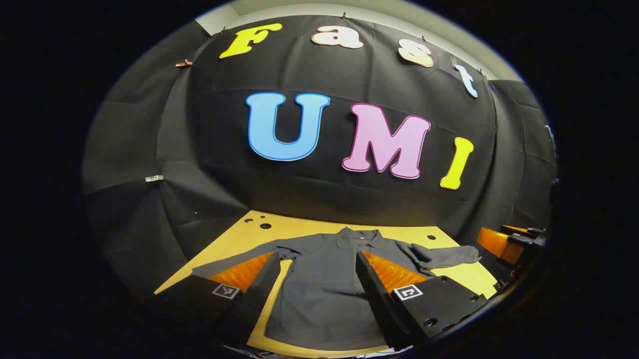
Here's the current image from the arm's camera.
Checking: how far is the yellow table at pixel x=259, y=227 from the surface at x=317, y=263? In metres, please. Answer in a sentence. In the real scene, the yellow table at pixel x=259, y=227 and the surface at x=317, y=263 are separated by 0.328 m, point to point.
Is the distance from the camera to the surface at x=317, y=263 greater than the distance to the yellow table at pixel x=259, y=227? Nope
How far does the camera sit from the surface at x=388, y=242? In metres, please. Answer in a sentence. The range from the camera to the surface at x=388, y=242 is 0.620 m.
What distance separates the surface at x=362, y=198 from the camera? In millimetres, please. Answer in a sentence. The camera sees the surface at x=362, y=198 at a depth of 697 mm.
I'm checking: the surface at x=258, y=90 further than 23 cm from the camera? Yep
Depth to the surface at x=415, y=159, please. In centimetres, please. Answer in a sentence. The surface at x=415, y=159 lies at roughly 58.5 cm from the camera.
